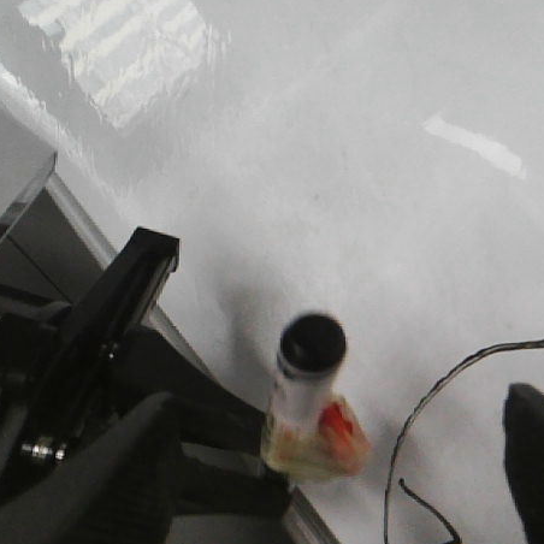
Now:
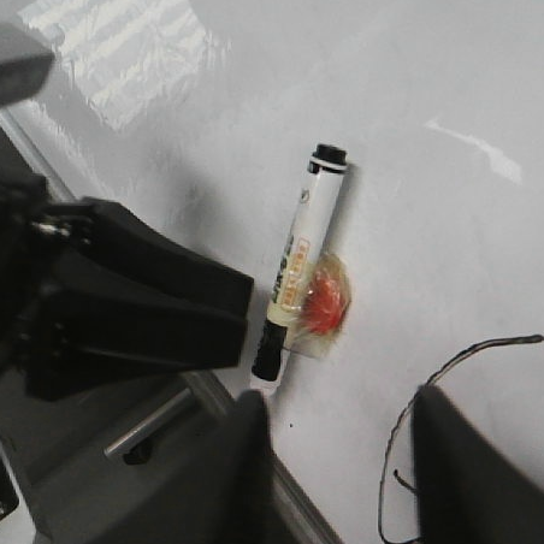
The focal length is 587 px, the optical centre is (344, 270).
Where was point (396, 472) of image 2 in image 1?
[402, 481]
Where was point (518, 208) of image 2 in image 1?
[528, 208]
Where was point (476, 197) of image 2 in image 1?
[484, 196]
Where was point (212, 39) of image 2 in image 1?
[212, 32]
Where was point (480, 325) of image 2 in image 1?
[489, 330]
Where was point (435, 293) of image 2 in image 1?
[441, 295]
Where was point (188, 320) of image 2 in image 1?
moved
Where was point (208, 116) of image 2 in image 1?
[209, 113]
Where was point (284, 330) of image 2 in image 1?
moved
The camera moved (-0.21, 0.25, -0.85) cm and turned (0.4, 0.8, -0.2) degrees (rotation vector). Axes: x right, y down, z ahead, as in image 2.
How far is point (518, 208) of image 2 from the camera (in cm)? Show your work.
Same point in image 1: (528, 208)
Lens distortion: small
With the camera's turn undone = (528, 208) rotated by (-0.4, -0.8, 0.2) degrees = (519, 213)
Parallax in y = 213 - 208 = 5 px, too small to triangulate
Estimated depth ≈ 20.9 cm
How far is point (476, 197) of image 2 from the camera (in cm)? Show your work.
Same point in image 1: (484, 196)
Lens distortion: small
With the camera's turn undone = (484, 196) rotated by (-0.4, -0.8, 0.2) degrees = (475, 201)
Parallax in y = 201 - 197 = 4 px, too small to triangulate
Estimated depth ≈ 22.1 cm
